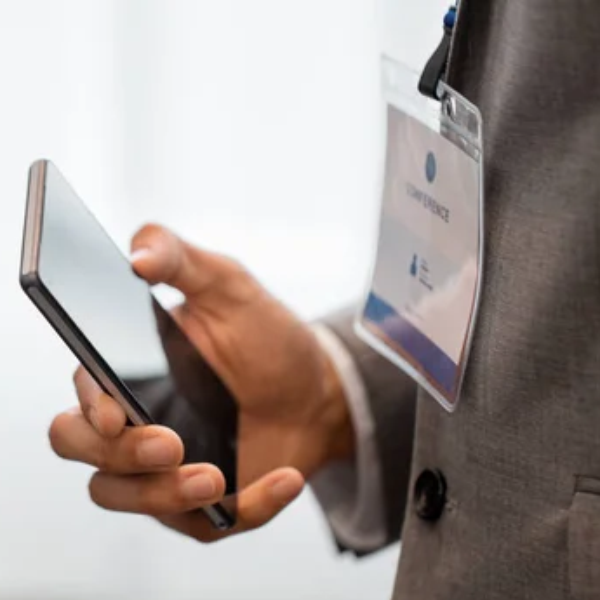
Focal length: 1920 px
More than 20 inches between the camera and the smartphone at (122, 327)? yes
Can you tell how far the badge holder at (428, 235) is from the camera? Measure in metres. 0.696 metres
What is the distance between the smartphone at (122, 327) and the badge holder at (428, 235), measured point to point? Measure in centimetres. 12.1 centimetres
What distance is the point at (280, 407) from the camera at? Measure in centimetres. 83.6 centimetres
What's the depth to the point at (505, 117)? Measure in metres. 0.644 metres
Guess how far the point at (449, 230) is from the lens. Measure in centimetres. 67.8 centimetres
